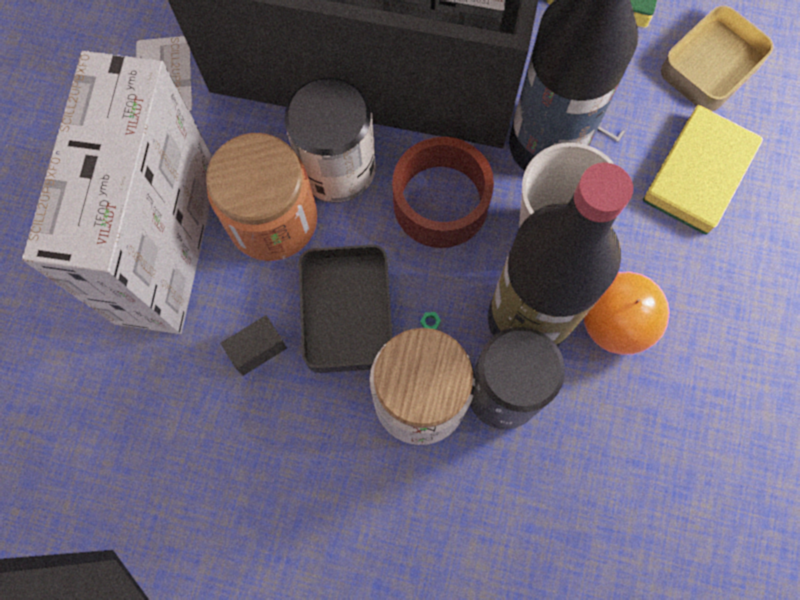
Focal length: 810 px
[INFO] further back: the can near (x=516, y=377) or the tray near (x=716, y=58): tray
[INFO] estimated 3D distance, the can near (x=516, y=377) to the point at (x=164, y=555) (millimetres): 342
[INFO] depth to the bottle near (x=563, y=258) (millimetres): 530
